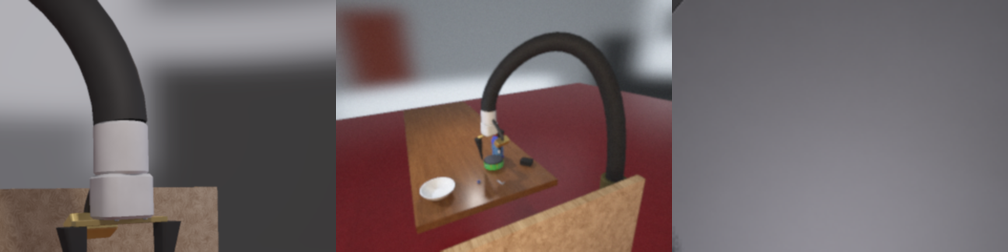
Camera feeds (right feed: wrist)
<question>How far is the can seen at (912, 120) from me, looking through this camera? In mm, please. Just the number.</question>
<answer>109</answer>
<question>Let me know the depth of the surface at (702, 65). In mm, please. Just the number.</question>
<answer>108</answer>
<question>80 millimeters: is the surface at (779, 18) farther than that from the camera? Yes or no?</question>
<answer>yes</answer>
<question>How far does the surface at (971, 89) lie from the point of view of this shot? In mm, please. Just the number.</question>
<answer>106</answer>
